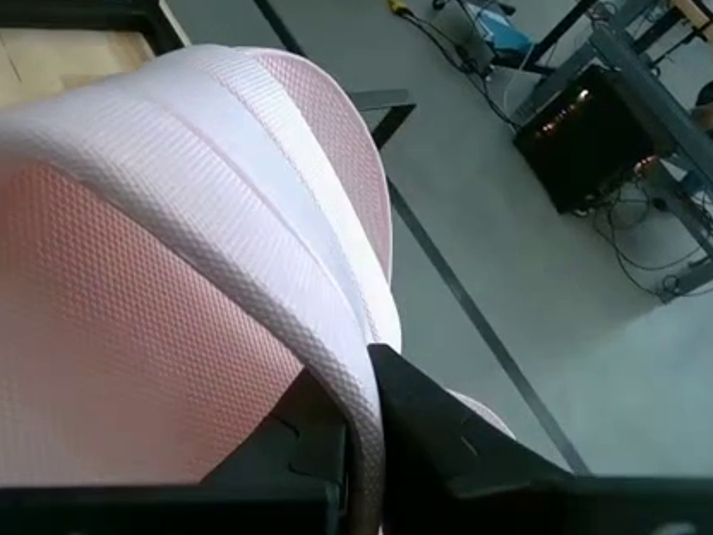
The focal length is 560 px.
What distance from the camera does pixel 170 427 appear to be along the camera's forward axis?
5.12 inches

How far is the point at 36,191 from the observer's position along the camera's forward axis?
0.358ft

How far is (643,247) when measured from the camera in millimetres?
2852

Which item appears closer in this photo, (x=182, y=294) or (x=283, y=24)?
(x=182, y=294)

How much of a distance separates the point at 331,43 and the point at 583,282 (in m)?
1.495

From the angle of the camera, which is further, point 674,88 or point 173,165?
point 674,88

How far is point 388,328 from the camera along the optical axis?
0.124 meters

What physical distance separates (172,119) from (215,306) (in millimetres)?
57

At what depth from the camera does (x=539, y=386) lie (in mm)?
1950

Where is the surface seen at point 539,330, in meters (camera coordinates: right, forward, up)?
(0.671, 2.126, -0.233)

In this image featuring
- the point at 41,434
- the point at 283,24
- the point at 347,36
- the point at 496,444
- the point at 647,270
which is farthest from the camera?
the point at 647,270

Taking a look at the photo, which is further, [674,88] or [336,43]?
[674,88]

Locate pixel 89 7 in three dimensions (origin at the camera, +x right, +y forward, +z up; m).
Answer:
(-0.223, 0.447, 0.218)

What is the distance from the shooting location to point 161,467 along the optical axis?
0.420 ft

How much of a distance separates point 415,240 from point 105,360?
1.904m

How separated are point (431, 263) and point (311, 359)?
1931mm

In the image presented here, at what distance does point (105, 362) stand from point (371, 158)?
0.084 meters

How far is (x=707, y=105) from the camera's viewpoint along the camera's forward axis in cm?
272.3

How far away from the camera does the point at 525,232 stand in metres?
2.444

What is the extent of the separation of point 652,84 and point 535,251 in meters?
0.937

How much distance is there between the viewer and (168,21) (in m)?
0.485

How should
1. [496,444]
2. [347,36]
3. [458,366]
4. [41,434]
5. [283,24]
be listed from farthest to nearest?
[347,36] → [283,24] → [458,366] → [41,434] → [496,444]

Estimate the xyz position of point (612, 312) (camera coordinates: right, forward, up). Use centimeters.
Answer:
(108.9, 247.3, -19.5)
